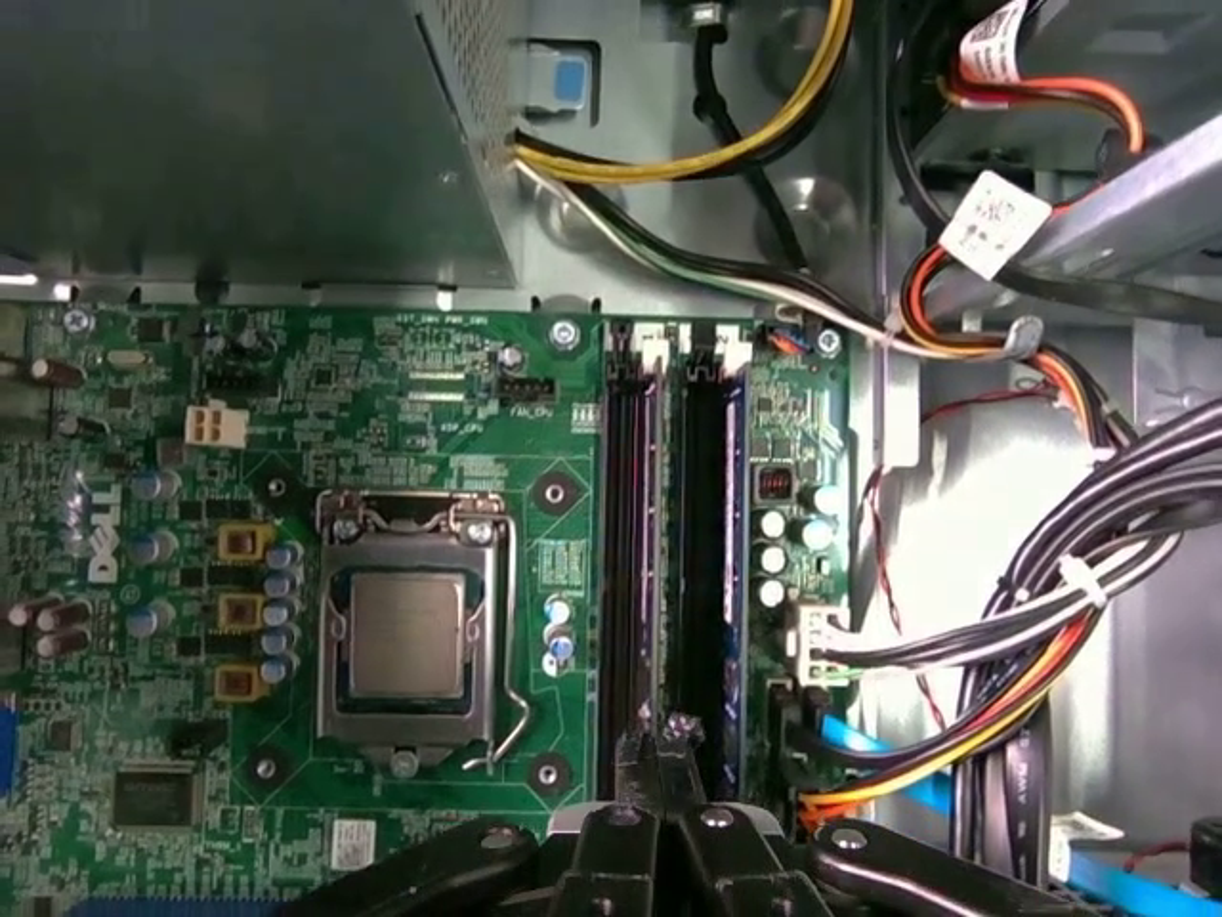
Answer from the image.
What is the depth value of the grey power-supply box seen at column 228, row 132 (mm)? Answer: roughly 125mm
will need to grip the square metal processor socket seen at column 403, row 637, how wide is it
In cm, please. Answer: roughly 3.0cm
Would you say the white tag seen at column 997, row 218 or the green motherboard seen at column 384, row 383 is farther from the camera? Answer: the green motherboard
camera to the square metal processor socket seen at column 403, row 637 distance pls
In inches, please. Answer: roughly 7.8in
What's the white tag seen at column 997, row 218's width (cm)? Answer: roughly 1.4cm
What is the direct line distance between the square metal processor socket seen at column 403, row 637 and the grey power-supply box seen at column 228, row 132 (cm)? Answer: roughly 12.4cm
